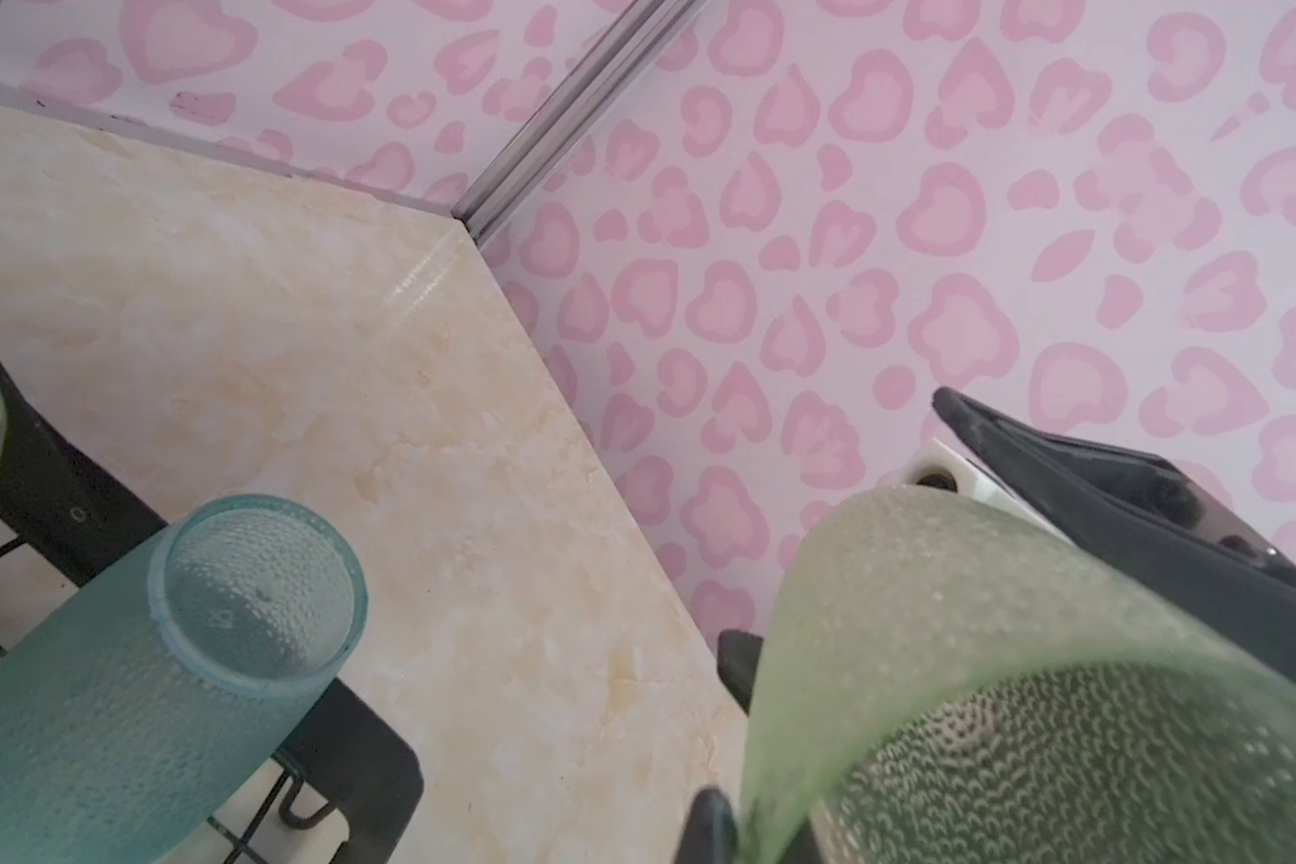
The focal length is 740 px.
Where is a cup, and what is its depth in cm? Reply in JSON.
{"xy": [137, 706], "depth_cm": 18.8}
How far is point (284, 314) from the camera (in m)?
0.462
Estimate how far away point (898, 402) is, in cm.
62.6
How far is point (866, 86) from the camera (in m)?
0.615
